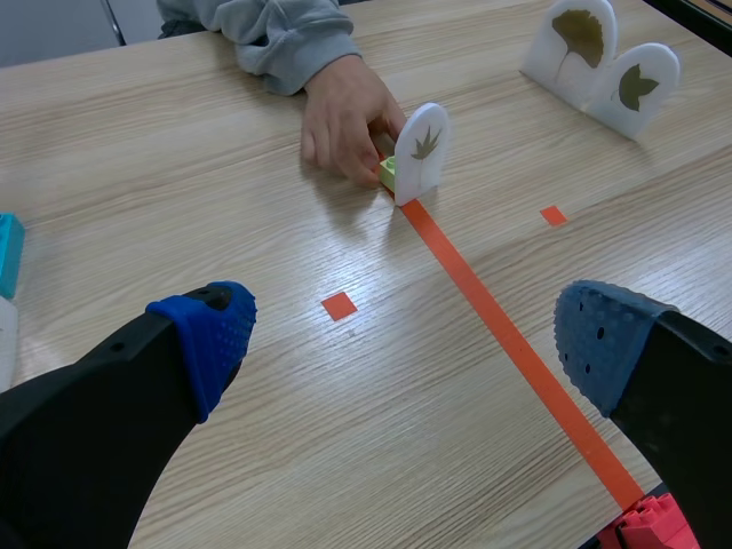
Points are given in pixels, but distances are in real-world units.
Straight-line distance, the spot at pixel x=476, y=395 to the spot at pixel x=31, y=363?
29.7 cm.
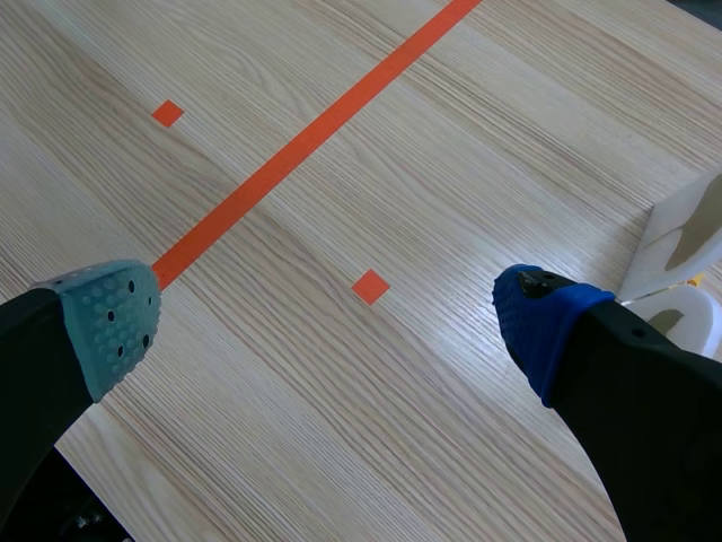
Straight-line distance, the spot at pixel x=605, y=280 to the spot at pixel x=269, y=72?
31.4 cm.
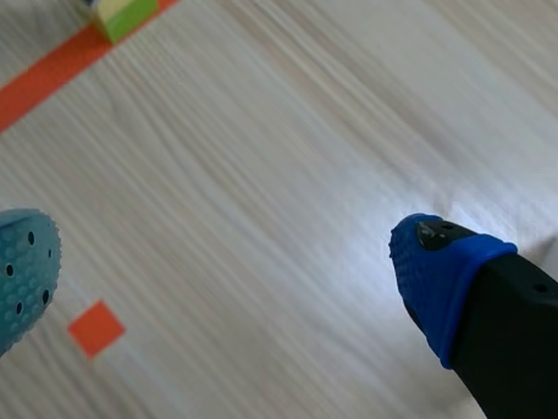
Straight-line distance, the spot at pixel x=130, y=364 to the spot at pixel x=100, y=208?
7.5 cm.
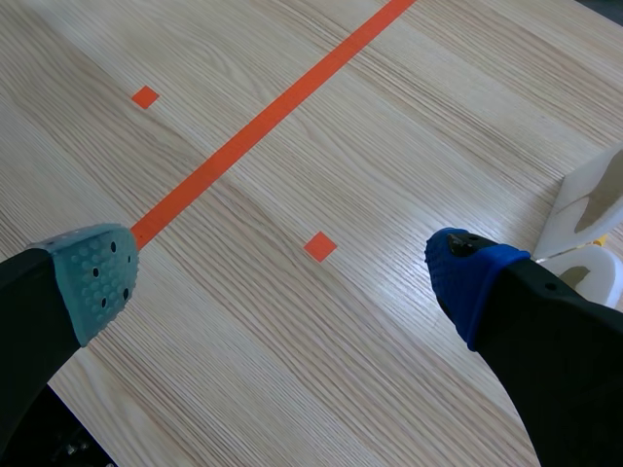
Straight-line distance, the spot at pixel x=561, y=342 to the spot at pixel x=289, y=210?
26.4 cm.
